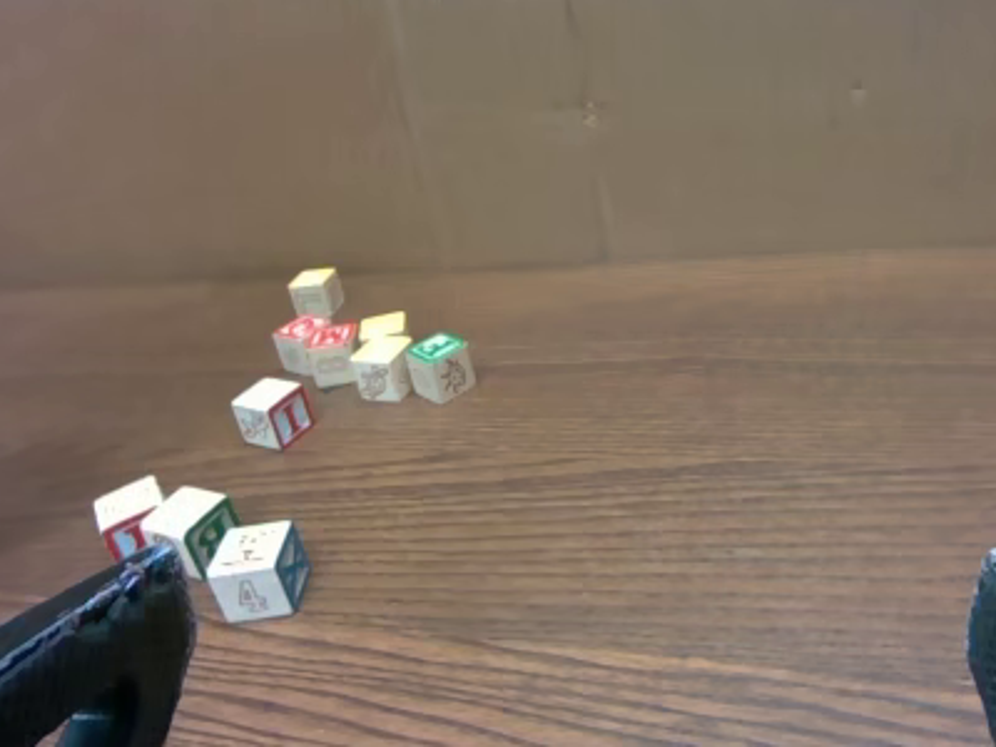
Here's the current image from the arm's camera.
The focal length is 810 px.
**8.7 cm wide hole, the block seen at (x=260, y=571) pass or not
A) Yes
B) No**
A

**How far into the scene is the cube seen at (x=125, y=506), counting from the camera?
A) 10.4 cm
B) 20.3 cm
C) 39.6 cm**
C

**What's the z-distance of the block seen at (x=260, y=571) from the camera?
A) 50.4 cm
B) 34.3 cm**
B

